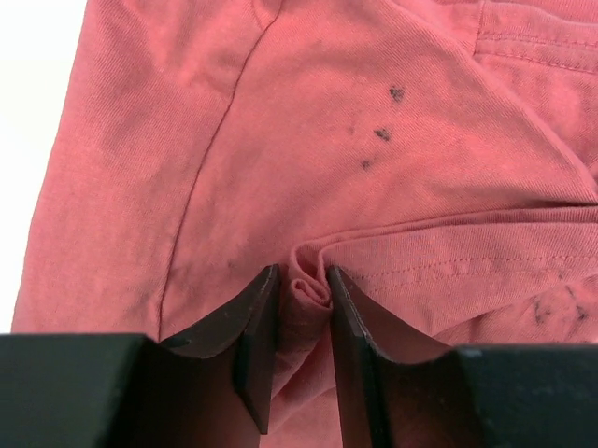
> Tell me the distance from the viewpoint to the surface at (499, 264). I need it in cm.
13.9 cm
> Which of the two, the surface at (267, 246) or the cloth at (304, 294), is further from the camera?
the surface at (267, 246)
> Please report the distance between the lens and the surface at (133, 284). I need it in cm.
14.7 cm
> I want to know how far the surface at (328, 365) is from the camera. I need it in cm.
14.5 cm
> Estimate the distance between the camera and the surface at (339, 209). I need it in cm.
14.7 cm
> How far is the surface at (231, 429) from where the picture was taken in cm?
6.8 cm
